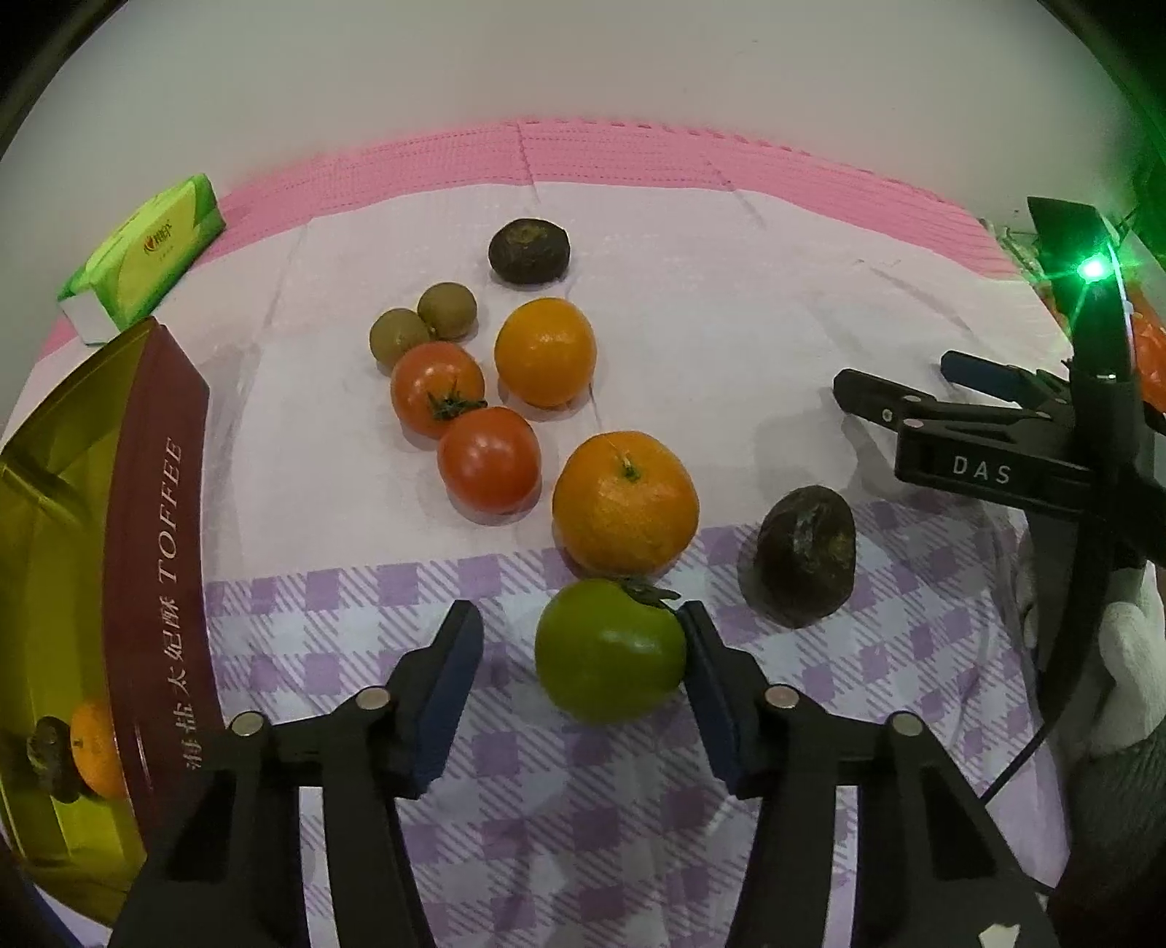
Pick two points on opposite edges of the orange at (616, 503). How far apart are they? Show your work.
Actual size ≈ 3.9 cm
Endpoints: (552, 503), (698, 503)
Size in pixels = 698 - 552 = 146 px
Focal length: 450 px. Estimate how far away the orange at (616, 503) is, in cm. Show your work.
Depth = focal length · actual size / size in pixels = 450 · 3.9 / 146 = 12.0 cm
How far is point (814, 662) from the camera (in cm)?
12.4
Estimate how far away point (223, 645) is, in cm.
11.2
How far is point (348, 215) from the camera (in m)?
0.223
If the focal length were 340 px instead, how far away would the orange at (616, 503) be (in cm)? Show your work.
Depth = focal length · actual size / size in pixels = 340 · 3.9 / 146 = 9.1 cm
